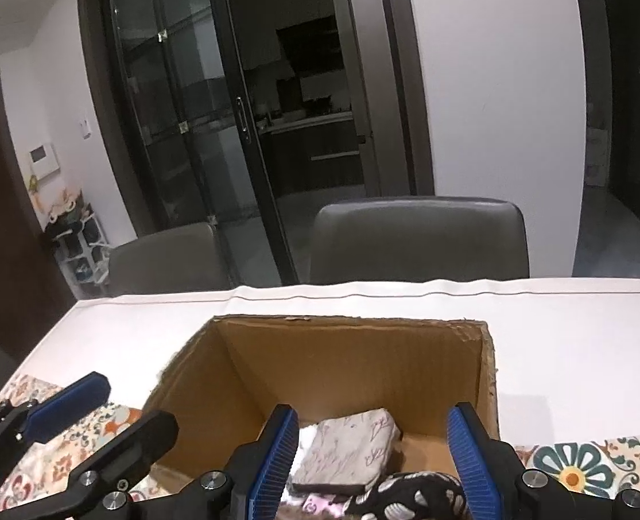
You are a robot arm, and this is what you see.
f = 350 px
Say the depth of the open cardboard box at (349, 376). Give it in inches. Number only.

10.9

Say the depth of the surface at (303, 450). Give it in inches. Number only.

11.9

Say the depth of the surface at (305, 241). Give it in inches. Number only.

97.9

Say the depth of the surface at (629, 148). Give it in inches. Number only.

78.4

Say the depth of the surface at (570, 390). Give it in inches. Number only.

11.4

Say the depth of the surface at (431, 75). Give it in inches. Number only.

41.5

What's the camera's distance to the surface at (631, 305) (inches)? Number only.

14.4

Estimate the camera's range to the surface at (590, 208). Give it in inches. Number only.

88.2

